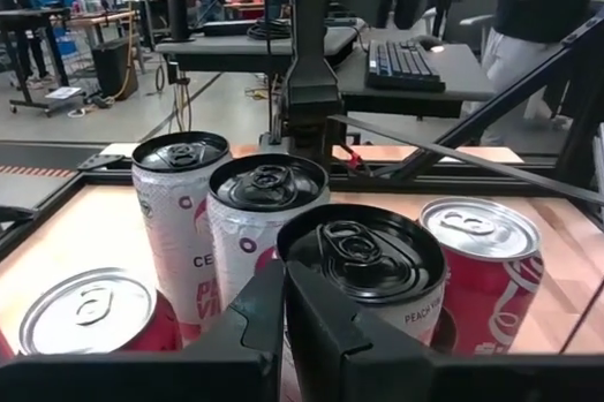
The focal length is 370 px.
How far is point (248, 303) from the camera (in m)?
0.076
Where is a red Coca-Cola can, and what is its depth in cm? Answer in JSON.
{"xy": [102, 312], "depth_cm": 14.7}
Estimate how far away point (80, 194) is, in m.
0.591
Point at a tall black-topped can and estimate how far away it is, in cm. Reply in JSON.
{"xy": [267, 186], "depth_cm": 15.7}
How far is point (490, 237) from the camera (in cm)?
17.7
